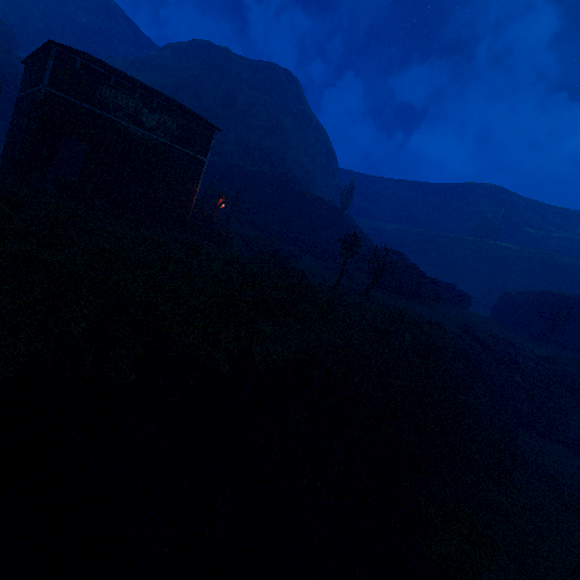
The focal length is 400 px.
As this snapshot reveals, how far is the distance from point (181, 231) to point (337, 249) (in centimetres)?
2199

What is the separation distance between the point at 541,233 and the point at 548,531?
81.4 m

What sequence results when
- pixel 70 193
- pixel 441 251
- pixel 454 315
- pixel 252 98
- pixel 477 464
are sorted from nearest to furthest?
pixel 477 464 → pixel 70 193 → pixel 454 315 → pixel 252 98 → pixel 441 251

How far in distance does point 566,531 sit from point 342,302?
11739mm

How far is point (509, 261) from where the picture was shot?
63.3 m

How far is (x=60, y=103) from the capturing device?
1912 centimetres

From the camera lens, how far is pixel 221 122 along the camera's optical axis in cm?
5375

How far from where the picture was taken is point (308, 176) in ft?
188

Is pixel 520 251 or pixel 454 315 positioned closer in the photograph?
pixel 454 315

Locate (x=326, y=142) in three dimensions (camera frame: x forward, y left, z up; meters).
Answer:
(68.53, -5.95, 25.52)

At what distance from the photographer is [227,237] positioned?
27.4 meters

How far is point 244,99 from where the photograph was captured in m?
57.0

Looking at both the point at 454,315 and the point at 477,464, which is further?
the point at 454,315

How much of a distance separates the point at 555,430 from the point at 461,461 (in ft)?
47.9

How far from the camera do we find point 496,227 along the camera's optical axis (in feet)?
245

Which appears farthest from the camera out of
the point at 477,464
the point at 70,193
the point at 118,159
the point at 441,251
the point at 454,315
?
the point at 441,251

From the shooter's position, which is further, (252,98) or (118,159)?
(252,98)

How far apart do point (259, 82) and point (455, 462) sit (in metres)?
64.8

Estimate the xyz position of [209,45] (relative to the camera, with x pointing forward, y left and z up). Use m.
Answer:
(65.33, 13.75, 41.57)

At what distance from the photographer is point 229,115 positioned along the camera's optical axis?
180 feet

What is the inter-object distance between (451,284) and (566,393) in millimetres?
15126

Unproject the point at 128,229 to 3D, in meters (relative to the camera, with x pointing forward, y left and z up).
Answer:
(16.83, 7.10, 2.66)

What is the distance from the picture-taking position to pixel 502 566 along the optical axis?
41.6 feet
